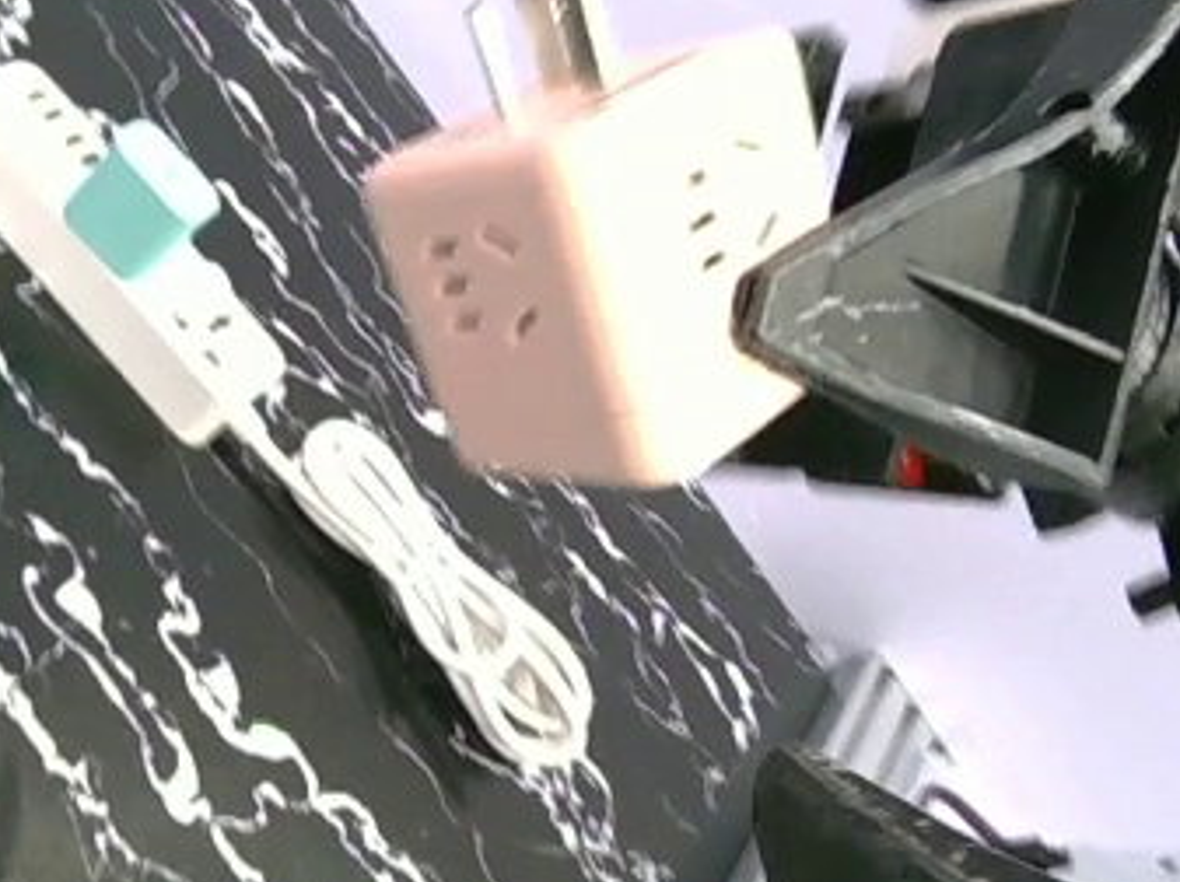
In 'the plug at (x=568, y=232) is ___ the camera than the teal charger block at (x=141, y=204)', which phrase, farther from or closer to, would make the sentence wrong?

farther from

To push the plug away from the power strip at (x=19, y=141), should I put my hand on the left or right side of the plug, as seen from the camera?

left

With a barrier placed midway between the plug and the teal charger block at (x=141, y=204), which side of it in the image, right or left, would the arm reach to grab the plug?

right

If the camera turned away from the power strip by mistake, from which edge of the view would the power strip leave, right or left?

left

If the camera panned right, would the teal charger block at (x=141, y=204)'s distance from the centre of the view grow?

yes

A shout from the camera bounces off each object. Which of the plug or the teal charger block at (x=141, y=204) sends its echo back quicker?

the plug

